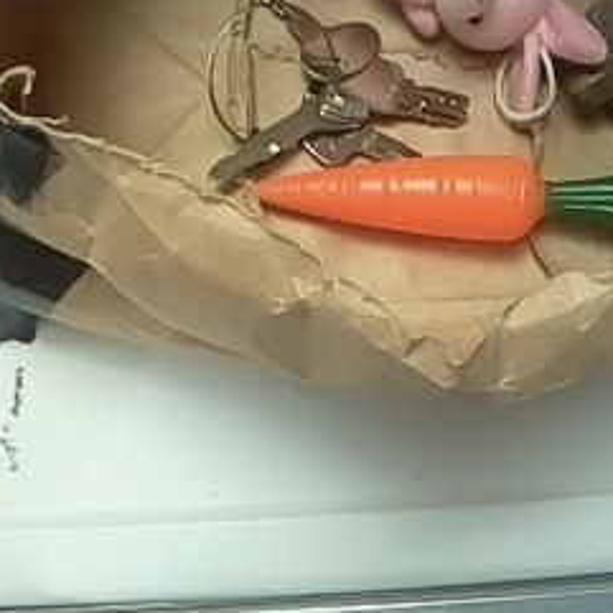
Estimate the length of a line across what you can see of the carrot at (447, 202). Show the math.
Real size ~ 2.6 cm
Edge pixels: (447, 158), (447, 237)
Apparent size = 237 - 158 = 79 px
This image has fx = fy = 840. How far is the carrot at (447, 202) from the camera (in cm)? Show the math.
Depth = focal length * real size / apparent size = 840 * 2.6 / 79 = 27.6 cm
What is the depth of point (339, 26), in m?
0.30
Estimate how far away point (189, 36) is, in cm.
30.1
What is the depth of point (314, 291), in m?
0.18
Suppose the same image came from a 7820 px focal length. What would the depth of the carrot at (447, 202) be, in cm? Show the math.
Depth = focal length * real size / apparent size = 7820 * 2.6 / 79 = 257.4 cm
